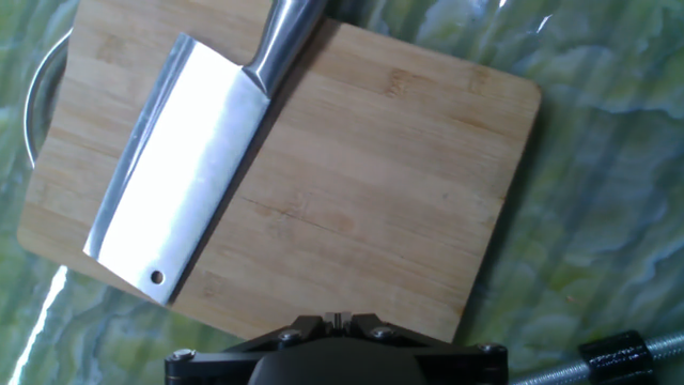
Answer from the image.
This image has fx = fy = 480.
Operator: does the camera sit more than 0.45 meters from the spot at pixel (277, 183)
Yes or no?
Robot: No
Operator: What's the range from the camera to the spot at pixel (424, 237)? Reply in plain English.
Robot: From the viewpoint of this photo, the spot at pixel (424, 237) is 0.321 meters away.
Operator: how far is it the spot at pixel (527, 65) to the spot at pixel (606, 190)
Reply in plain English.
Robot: The distance separating the spot at pixel (527, 65) and the spot at pixel (606, 190) is roughly 0.097 meters.
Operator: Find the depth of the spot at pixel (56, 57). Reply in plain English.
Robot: Along the camera's viewing axis, the spot at pixel (56, 57) is 0.368 meters out.
